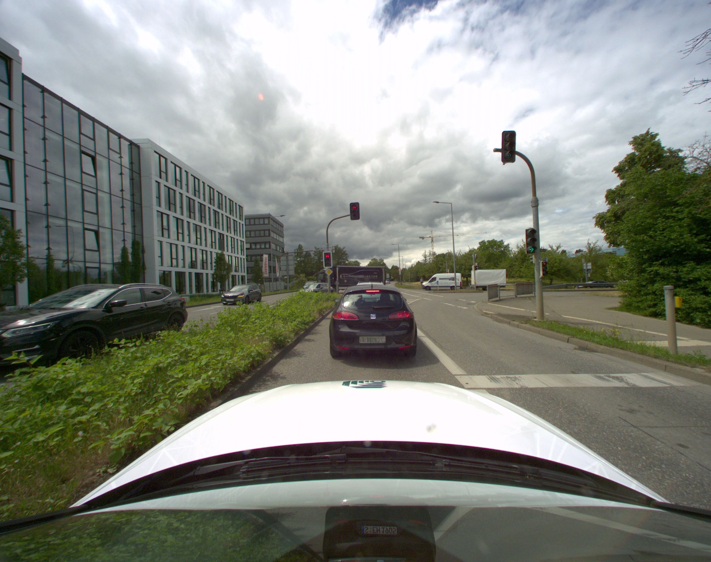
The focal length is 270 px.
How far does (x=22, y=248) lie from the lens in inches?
576

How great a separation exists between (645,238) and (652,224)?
1.64 m

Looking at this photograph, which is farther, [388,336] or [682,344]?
[682,344]

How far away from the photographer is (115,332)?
5996mm

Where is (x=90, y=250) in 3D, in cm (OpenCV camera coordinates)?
(-2507, -266, 2466)

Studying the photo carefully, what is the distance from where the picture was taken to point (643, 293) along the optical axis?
10.3 meters

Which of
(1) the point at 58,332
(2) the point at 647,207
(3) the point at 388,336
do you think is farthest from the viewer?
(2) the point at 647,207

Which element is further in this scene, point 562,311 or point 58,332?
point 562,311

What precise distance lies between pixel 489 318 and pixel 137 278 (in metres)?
35.4

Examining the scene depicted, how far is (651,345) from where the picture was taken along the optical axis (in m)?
5.31

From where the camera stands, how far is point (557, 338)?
21.7ft

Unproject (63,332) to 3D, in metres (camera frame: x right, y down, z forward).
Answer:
(-5.95, 1.05, 5.33)

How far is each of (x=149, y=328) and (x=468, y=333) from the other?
864 centimetres

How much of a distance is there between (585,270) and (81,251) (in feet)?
214

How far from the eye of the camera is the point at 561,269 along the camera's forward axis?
4071 centimetres

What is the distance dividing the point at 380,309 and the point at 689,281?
11190 millimetres

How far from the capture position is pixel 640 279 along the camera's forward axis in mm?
10327

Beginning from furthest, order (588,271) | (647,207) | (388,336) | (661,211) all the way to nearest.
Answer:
(588,271) → (647,207) → (661,211) → (388,336)

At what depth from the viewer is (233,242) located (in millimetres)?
50799

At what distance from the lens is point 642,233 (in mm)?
10222

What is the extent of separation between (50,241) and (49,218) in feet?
5.87

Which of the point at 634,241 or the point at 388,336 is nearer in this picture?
the point at 388,336

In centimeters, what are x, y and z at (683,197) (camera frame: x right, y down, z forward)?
(1065, -265, 878)
